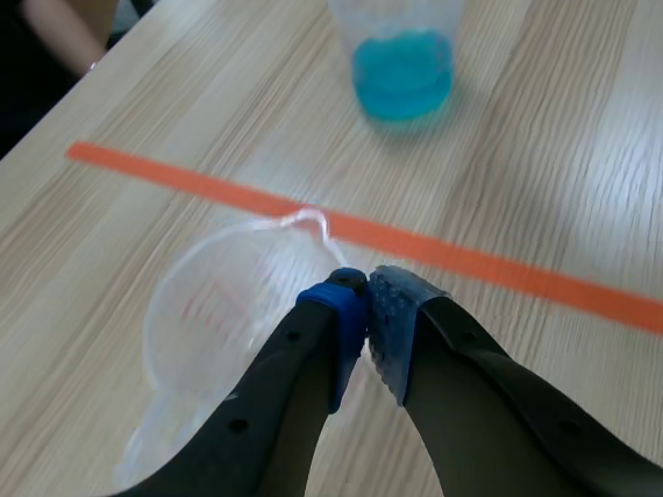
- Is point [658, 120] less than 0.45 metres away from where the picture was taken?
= yes
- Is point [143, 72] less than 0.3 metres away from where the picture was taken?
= no
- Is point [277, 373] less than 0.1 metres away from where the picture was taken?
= yes
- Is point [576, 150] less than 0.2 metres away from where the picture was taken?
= no
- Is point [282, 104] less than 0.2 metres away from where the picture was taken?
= no
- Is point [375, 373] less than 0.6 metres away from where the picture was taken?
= yes
